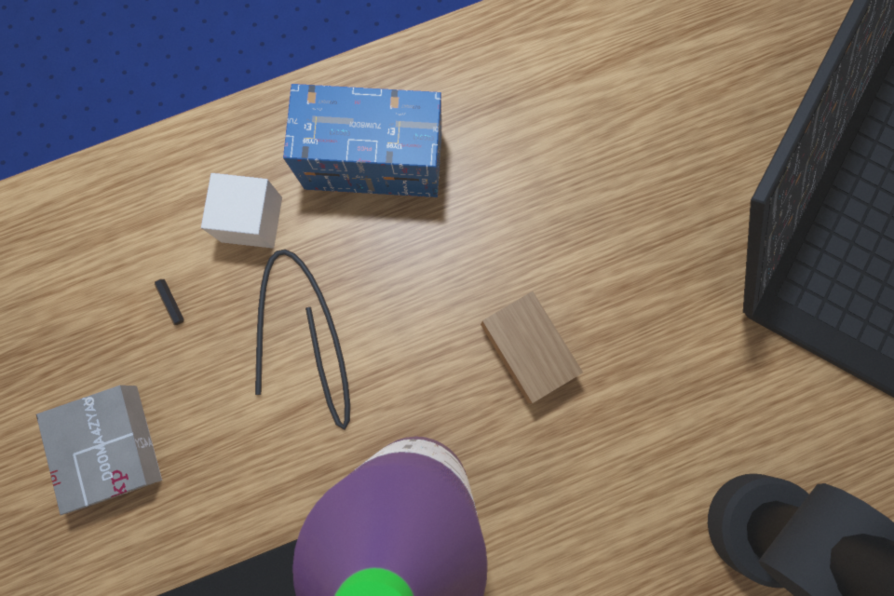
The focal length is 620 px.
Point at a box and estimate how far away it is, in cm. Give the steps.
Position in the image: (98, 448)
Opposite edges: (84, 398), (111, 497)
Span in the image = √((111 - 84)² + (497 - 398)²) = 103 px
Real span ≈ 8.1 cm
Distance = focal length × real span / span in the image = 620 × 8.1 / 103 = 48.8 cm
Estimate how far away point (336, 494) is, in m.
0.28
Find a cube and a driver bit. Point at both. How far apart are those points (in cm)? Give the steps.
Cube: at (242, 210), depth ≈ 49.8 cm
Driver bit: at (169, 302), depth ≈ 52.4 cm
Gap in the image plane ≈ 10.3 cm
Depth gap = 52.4 - 49.8 = 2.6 cm
Distance = √(gap in the image plane² + depth gap²) = √(10.3² + 2.6²) = 10.6 cm
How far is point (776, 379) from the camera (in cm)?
52.2
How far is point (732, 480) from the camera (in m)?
0.50
